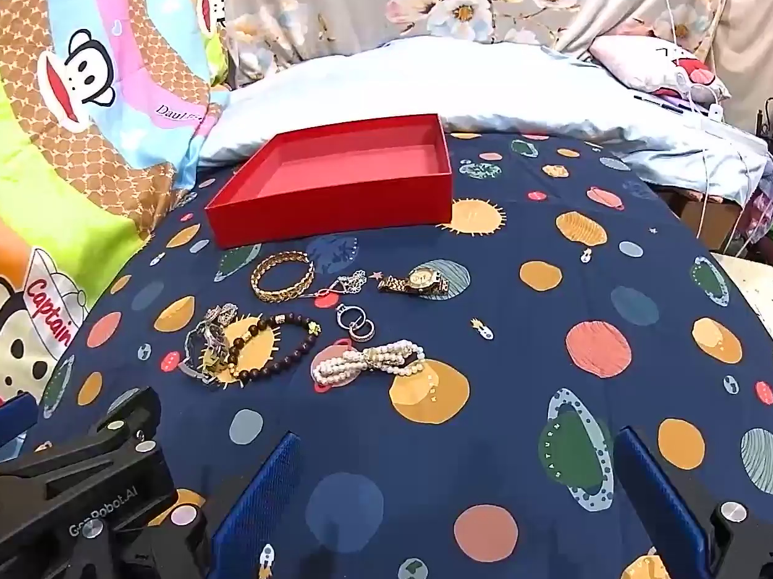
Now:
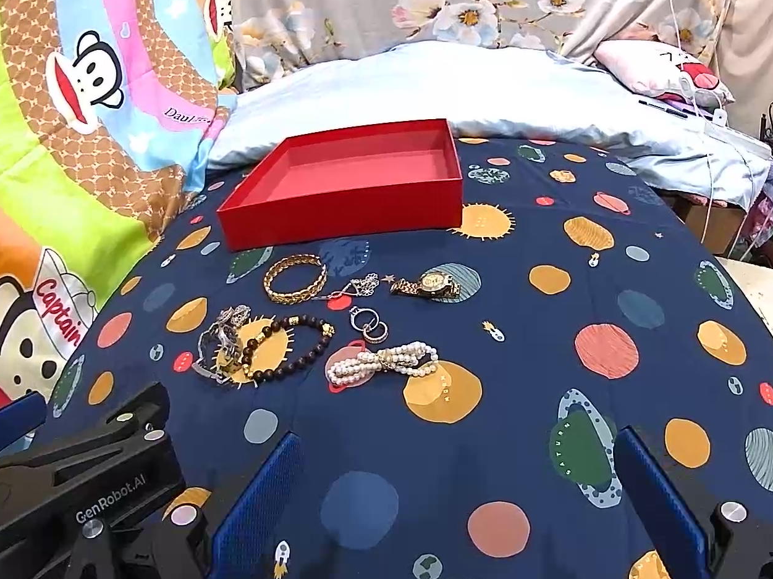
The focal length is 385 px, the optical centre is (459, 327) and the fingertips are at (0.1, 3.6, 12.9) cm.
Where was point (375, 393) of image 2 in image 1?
[361, 393]
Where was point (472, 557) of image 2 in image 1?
[458, 561]
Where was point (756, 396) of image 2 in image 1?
[752, 395]
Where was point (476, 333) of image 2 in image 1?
[464, 331]
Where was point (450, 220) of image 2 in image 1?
[439, 216]
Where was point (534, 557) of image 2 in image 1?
[523, 561]
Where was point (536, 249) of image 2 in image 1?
[527, 245]
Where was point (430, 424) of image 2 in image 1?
[417, 425]
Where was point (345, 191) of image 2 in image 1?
[335, 186]
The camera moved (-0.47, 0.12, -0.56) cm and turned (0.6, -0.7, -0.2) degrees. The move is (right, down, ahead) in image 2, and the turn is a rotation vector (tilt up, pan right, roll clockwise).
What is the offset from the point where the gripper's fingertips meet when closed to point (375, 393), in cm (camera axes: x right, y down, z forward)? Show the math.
In image 1: (361, 393)
Lens distortion: small
Corrected for the turn = (361, 393) rotated by (-0.6, 0.7, 0.2) degrees = (366, 397)
Disparity in x = 366 − 375 = -9 px, too small to triangulate
Estimated depth ≈ 22.9 cm
Right of the camera = (x − centre x) × depth ÷ focal length = (375 − 459) × 22.9 ÷ 385 = -5.0 cm
Down from the camera = (y − centre y) × depth ÷ focal length = (393 − 327) × 22.9 ÷ 385 = 3.9 cm
Offset = (right, down, depth) − fingertips = (-5.0, 3.9, 22.9) − (0.1, 3.6, 12.9) = (-5.1, 0.3, 10.0) cm
Between the fingers? no
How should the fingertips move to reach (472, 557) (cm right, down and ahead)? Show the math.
In image 1: (458, 561)
Lens distortion: too large to triangulate
Estimated depth ≈ 16.1 cm
Right of the camera ≈ 0.6 cm
Down from the camera ≈ 11.1 cm
Offset = (right, down, depth) − fingertips = (0.6, 11.1, 16.1) − (0.1, 3.6, 12.9) = (0.5, 7.5, 3.2) cm
Between the fingers? no
